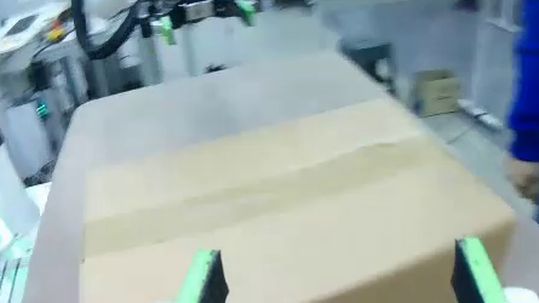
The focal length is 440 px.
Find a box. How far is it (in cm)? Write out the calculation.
Location: (437, 87)
Endpoints: (437, 69), (437, 114)
Span in the image = 114 − 69 = 45 px
Physical span ≈ 25.4 cm
Distance from the camera = focal length × physical span ÷ span in the image = 440 × 25.4 ÷ 45 = 248.4 cm
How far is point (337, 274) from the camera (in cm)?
28.7
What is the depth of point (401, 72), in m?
2.89
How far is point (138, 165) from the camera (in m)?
0.43
